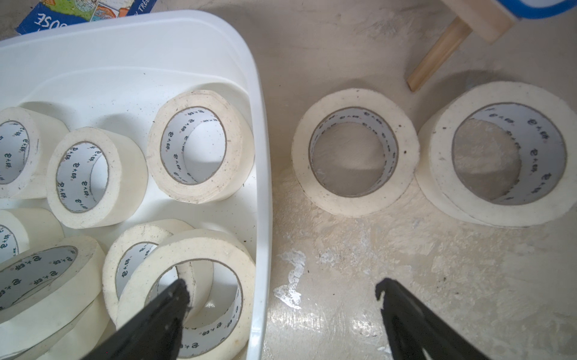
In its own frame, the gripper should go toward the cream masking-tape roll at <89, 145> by 25.3 cm to the left and 0.8 cm up.
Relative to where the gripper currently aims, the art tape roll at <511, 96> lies 19.1 cm to the right and 7.0 cm up.
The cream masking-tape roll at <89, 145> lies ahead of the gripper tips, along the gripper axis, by 18.3 cm.
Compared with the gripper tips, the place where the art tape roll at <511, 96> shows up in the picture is higher.
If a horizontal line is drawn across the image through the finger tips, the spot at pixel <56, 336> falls below it.
